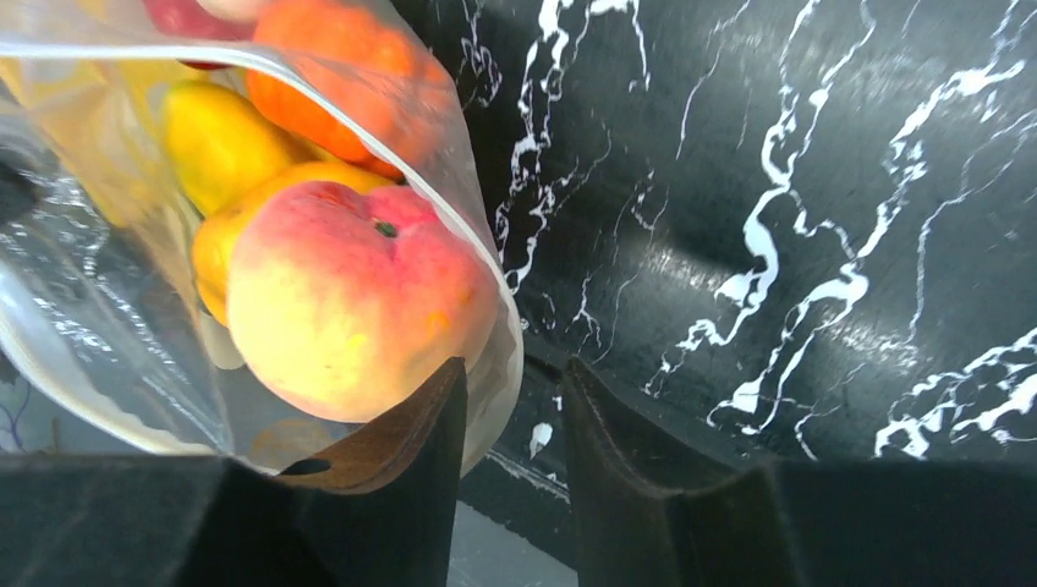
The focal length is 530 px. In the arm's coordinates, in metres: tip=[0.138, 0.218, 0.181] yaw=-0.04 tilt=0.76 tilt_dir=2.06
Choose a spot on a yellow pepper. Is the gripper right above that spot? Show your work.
Yellow pepper: pixel (221, 229)
Spot straight below the gripper: (642, 269)
Error right in the picture ≈ -0.103 m
Error up in the picture ≈ 0.036 m
Picture right, in the arm's axes = (cos(yaw), sin(yaw)) = (cos(-0.04), sin(-0.04)) = (0.999, -0.040)
Picture up, in the arm's axes = (-sin(yaw), cos(yaw)) = (0.040, 0.999)
Move = error right × picture right + error up × picture up = -0.103 × (0.999, -0.040) + 0.036 × (0.040, 0.999) = (-0.101, 0.040) m
Target = tip + move = (0.138, 0.218) + (-0.101, 0.040) = (0.037, 0.258) m
Length of the move = √((-0.101)² + 0.040²) = 0.109 m
Lined up (within 0.02 m)? 0.109 ≥ 0.02, so no
